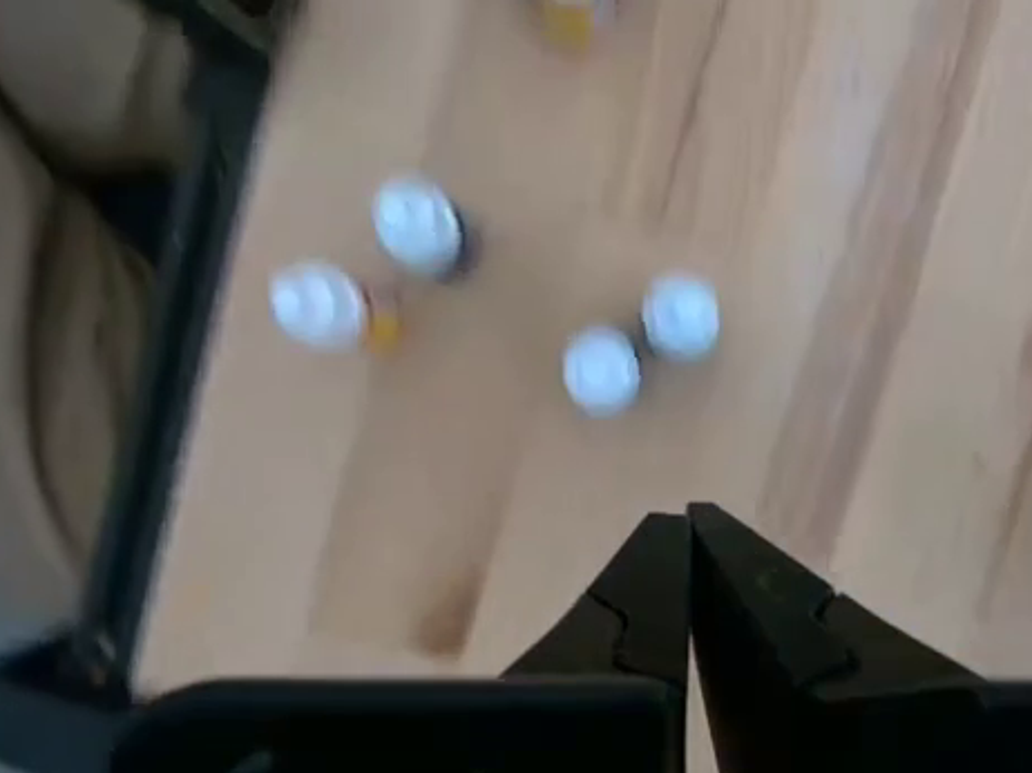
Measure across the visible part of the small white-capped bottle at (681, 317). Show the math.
Physical size ≈ 1.7 cm
Edges: (642, 317), (718, 317)
Size in pixels = 718 - 642 = 76 px
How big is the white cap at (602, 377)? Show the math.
Physical size ≈ 2.0 cm
Edges: (602, 327), (602, 416)
Size in pixels = 416 - 327 = 89 px
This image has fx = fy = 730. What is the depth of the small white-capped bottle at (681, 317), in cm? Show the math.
Distance from the camera = focal length · physical size / size in pixels = 730 · 1.7 / 76 = 16.3 cm
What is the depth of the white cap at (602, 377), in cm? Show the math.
Distance from the camera = focal length · physical size / size in pixels = 730 · 2.0 / 89 = 16.4 cm
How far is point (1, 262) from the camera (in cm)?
42.4
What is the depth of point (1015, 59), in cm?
19.4
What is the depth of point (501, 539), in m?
0.20
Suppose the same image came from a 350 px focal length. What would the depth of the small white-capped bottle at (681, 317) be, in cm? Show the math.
Distance from the camera = focal length · physical size / size in pixels = 350 · 1.7 / 76 = 7.8 cm
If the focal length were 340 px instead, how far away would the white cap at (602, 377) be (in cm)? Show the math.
Distance from the camera = focal length · physical size / size in pixels = 340 · 2.0 / 89 = 7.6 cm
